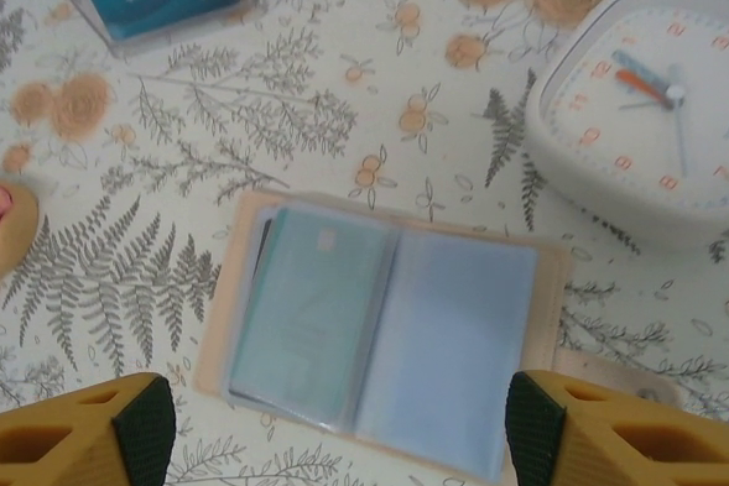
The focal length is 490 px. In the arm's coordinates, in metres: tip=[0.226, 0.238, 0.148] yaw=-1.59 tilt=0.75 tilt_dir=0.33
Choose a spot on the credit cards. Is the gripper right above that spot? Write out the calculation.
Credit cards: pixel (306, 319)
Spot straight below the gripper: (430, 364)
Error right in the image ≈ -0.054 m
Error up in the image ≈ 0.020 m
Image right, in the arm's axes = (cos(yaw), sin(yaw)) = (cos(-1.59), sin(-1.59)) = (-0.019, -1.000)
Image up, in the arm's axes = (-sin(yaw), cos(yaw)) = (1.000, -0.019)
Move = error right * image right + error up * image up = -0.054 * (-0.019, -1.000) + 0.020 * (1.000, -0.019) = (0.021, 0.054) m
Goal = tip + move = (0.226, 0.238) + (0.021, 0.054) = (0.247, 0.292) m
Distance to move = sqrt(0.021^2 + 0.054^2) = 0.058 m
Lined up (within 0.02 m)? 0.058 >= 0.02, so no
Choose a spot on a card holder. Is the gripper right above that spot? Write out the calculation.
Card holder: pixel (461, 344)
Spot straight below the gripper: (430, 364)
Error right in the image ≈ 0.014 m
Error up in the image ≈ 0.008 m
Image right, in the arm's axes = (cos(yaw), sin(yaw)) = (cos(-1.59), sin(-1.59)) = (-0.019, -1.000)
Image up, in the arm's axes = (-sin(yaw), cos(yaw)) = (1.000, -0.019)
Move = error right * image right + error up * image up = 0.014 * (-0.019, -1.000) + 0.008 * (1.000, -0.019) = (0.008, -0.014) m
Goal = tip + move = (0.226, 0.238) + (0.008, -0.014) = (0.234, 0.224) m
Distance to move = sqrt(0.008^2 + (-0.014)^2) = 0.016 m
Lined up (within 0.02 m)? 0.016 < 0.02, so yes
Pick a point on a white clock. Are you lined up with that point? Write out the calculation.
White clock: pixel (640, 109)
Spot straight below the gripper: (430, 364)
Error right in the image ≈ 0.089 m
Error up in the image ≈ 0.096 m
Image right, in the arm's axes = (cos(yaw), sin(yaw)) = (cos(-1.59), sin(-1.59)) = (-0.019, -1.000)
Image up, in the arm's axes = (-sin(yaw), cos(yaw)) = (1.000, -0.019)
Move = error right * image right + error up * image up = 0.089 * (-0.019, -1.000) + 0.096 * (1.000, -0.019) = (0.094, -0.091) m
Goal = tip + move = (0.226, 0.238) + (0.094, -0.091) = (0.320, 0.147) m
Distance to move = sqrt(0.094^2 + (-0.091)^2) = 0.131 m
Lined up (within 0.02 m)? 0.131 >= 0.02, so no
